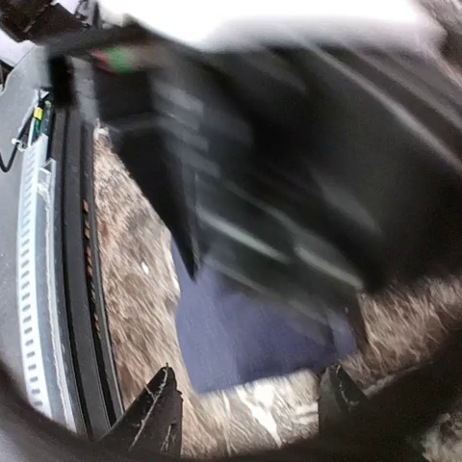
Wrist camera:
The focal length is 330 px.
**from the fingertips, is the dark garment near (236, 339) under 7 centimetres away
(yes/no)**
Yes.

